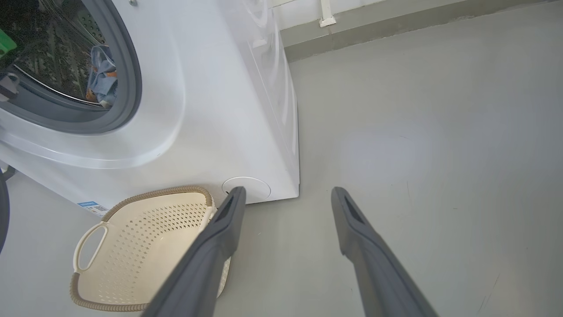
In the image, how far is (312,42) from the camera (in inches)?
35.61

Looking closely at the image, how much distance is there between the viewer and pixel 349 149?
1.918 feet

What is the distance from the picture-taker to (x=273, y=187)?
19.17 inches

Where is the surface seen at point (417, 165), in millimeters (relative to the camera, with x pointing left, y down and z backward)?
(-311, 16, -492)

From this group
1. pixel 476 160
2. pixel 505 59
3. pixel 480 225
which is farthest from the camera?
pixel 505 59

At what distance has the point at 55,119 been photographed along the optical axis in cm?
36.9

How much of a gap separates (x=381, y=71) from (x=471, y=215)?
22.31 inches

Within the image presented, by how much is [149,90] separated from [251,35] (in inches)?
6.84

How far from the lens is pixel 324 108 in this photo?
0.724m

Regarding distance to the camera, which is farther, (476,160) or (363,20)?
(363,20)

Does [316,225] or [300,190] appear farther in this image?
[300,190]

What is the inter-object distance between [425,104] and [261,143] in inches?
20.22

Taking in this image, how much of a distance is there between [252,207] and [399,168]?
37.0 cm

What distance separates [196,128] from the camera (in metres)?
0.352

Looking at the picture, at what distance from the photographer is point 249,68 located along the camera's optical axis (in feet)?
0.947

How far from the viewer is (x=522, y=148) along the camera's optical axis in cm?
44.0

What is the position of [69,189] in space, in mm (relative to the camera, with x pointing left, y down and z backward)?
(516, 74, -499)
